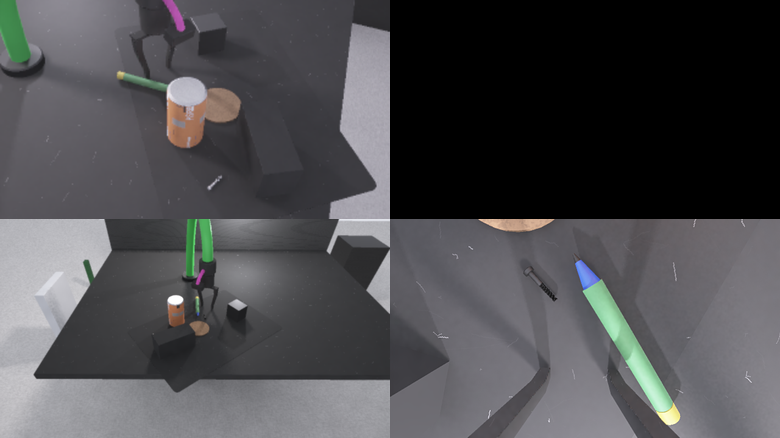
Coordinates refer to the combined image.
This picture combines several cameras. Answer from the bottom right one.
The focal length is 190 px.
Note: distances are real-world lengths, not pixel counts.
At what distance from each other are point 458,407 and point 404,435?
0.038 m

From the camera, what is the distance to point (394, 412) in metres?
0.115

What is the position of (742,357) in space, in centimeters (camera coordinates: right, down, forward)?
(12.6, 2.3, 15.4)

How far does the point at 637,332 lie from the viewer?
148 millimetres

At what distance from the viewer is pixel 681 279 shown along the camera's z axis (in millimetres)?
138

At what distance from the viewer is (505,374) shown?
15.8 cm

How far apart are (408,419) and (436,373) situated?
0.032 metres

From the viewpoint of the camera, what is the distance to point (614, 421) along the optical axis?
0.555ft

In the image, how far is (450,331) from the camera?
149 millimetres

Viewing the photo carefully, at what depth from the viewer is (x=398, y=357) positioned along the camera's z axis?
13.9cm

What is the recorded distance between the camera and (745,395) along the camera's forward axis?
0.534 feet

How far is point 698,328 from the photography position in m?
0.148

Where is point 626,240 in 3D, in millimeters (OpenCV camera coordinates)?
(28, -60, 132)

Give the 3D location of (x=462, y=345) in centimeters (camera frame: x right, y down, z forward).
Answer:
(-9.7, 1.4, 15.2)
